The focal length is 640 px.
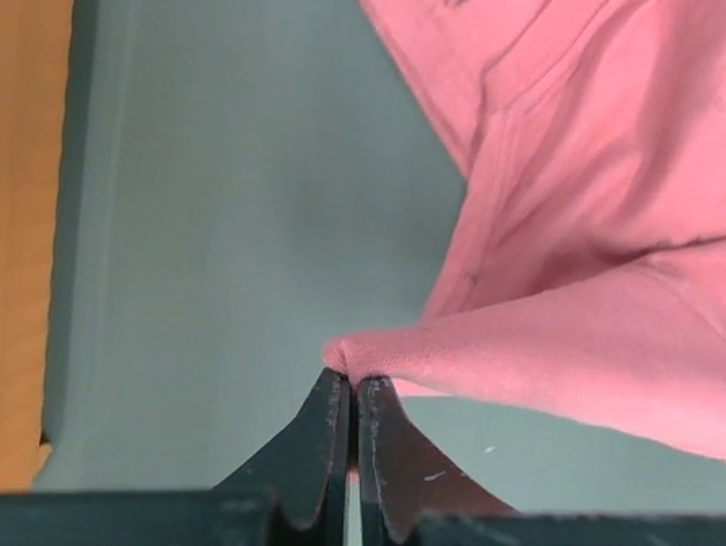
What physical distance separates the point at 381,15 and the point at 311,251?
0.374 feet

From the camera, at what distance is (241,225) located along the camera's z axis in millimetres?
313

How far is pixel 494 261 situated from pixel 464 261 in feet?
0.04

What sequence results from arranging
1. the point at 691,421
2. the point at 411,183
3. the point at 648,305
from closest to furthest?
the point at 691,421 < the point at 648,305 < the point at 411,183

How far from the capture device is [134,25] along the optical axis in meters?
0.30

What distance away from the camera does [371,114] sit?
304 millimetres

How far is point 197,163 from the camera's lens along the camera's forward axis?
30.9 cm

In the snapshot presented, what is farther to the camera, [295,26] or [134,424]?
[134,424]

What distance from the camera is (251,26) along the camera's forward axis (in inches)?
11.77

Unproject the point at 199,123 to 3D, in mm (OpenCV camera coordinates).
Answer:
(-79, -72, 306)

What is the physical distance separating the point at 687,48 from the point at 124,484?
350 mm

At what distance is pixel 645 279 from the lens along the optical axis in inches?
11.12

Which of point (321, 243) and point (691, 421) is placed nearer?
point (691, 421)

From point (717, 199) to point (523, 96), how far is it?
9.5 centimetres

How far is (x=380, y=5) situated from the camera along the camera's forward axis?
0.29m

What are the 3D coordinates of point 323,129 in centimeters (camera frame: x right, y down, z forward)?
(-1.9, -6.8, 30.5)

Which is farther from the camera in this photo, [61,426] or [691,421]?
[61,426]

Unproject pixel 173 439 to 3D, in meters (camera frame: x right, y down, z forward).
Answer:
(-0.101, 0.088, 0.332)

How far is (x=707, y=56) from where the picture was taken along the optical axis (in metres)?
0.27

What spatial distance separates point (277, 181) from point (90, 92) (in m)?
0.10

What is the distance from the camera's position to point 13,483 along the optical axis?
0.965 feet

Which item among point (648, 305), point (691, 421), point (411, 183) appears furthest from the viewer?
point (411, 183)

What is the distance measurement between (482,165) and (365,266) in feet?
0.24
